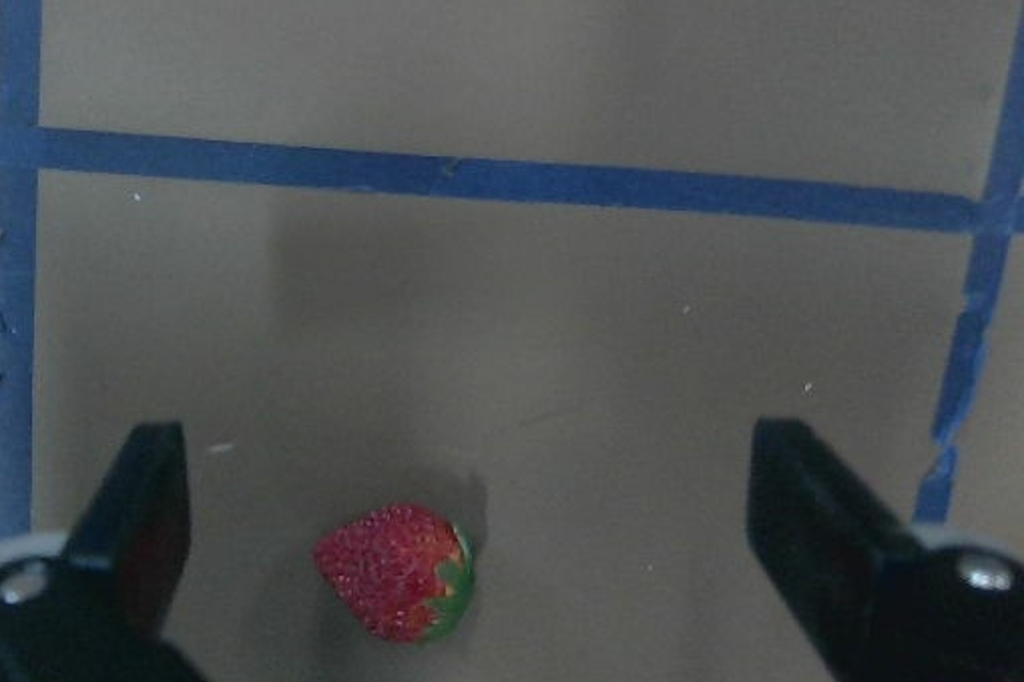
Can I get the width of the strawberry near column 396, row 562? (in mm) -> 33 millimetres
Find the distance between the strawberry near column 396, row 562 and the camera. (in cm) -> 23.1 centimetres
